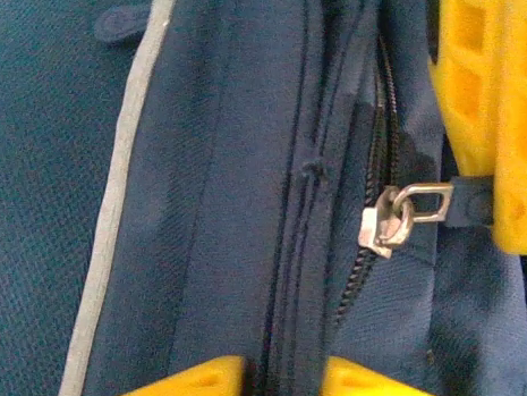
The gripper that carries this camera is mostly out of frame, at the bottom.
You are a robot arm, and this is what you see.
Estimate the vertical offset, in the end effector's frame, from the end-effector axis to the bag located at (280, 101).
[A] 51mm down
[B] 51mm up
B
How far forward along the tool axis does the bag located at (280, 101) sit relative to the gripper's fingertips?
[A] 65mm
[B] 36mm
B
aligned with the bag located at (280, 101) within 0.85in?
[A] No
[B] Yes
A
